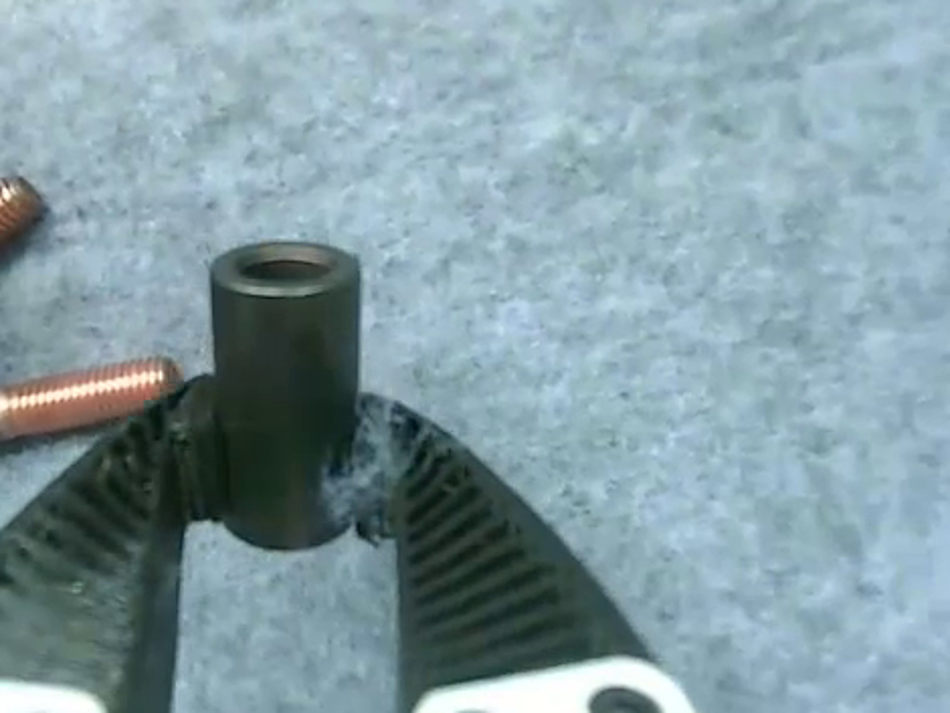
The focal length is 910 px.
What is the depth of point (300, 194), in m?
0.16
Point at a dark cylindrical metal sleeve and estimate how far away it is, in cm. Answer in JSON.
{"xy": [288, 297], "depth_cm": 10.2}
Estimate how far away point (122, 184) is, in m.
0.16
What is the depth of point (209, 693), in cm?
15.5
